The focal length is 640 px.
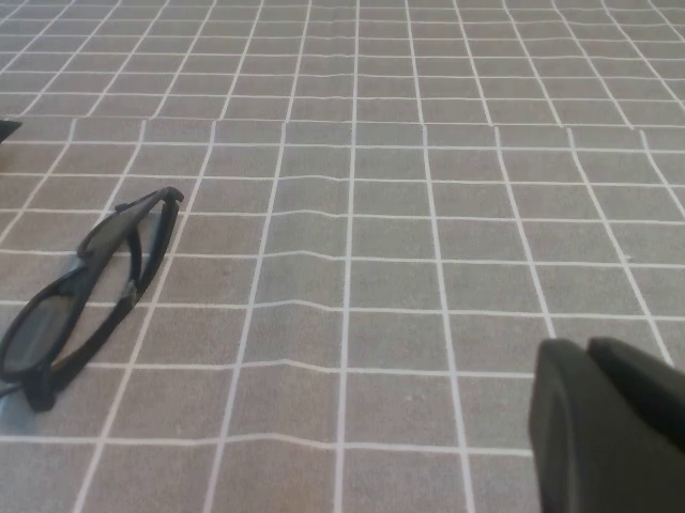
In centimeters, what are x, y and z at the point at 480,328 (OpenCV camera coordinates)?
(7.2, 3.2, 31.6)

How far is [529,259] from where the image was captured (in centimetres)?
35.9

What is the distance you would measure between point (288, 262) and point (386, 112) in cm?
19.5

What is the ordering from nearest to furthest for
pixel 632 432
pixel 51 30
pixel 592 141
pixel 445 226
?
pixel 632 432 → pixel 445 226 → pixel 592 141 → pixel 51 30

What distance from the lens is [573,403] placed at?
78 mm

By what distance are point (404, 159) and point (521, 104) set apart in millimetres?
134

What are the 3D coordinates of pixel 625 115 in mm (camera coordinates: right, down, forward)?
(225, -114, 500)

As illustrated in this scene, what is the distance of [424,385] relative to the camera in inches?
11.31

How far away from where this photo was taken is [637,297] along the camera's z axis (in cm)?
33.7

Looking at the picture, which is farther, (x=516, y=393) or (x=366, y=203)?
(x=366, y=203)

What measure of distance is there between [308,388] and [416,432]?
5.1cm

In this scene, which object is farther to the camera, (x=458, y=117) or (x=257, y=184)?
(x=458, y=117)

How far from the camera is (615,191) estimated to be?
1.362ft

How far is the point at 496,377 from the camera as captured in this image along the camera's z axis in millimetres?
292

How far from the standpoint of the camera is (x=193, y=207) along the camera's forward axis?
15.30 inches

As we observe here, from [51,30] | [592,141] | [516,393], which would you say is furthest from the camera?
[51,30]

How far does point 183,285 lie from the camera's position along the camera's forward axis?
0.334 meters

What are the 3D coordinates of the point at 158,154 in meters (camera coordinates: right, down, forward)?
(-0.117, -0.074, 0.435)

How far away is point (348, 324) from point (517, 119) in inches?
10.28

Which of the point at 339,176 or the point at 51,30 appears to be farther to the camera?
the point at 51,30

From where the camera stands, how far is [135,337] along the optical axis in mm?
305

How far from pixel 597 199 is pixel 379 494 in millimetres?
255

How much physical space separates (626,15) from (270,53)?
1.259 feet
